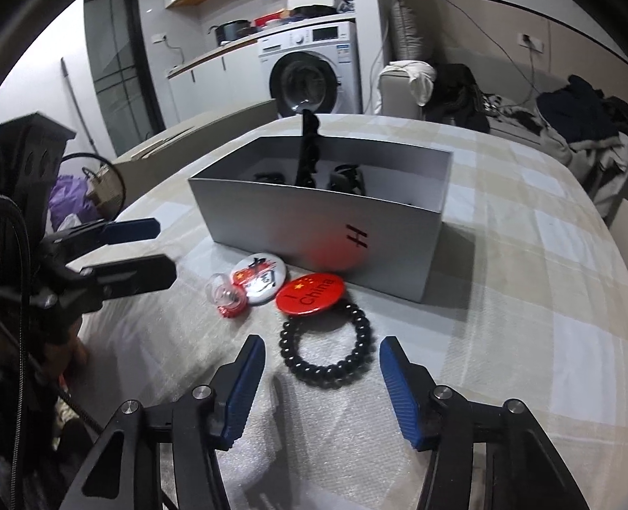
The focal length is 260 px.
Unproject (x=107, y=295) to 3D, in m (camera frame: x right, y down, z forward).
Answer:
(-0.096, 0.016, 0.091)

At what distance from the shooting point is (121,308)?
0.579 feet

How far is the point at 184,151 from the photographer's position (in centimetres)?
47.7

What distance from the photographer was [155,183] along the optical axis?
448mm

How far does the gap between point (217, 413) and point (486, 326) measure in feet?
0.482

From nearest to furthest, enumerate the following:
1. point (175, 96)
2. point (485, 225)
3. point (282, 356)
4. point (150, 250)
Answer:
point (282, 356)
point (485, 225)
point (150, 250)
point (175, 96)

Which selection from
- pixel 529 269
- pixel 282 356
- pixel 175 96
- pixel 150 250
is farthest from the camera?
pixel 175 96

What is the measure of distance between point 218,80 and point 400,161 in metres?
2.025

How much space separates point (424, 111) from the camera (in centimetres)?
91.0

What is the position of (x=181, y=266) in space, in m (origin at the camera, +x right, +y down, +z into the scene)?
(-0.116, 0.008, 0.206)

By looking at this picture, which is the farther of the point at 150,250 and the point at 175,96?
the point at 175,96

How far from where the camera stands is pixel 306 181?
0.730 ft

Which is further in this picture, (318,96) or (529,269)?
(318,96)

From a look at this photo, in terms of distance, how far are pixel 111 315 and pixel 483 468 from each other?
280 millimetres

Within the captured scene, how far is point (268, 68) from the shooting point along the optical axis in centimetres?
124.9

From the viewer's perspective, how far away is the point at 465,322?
0.431 feet

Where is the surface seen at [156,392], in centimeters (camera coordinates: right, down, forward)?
(-9.7, 8.1, 12.0)

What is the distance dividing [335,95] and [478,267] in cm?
132.8

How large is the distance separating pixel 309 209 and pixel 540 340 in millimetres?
165

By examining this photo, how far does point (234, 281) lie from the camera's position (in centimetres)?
17.5

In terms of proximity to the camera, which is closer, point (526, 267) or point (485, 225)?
point (526, 267)

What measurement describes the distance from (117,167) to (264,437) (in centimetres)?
72.1

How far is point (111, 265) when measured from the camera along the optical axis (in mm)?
97
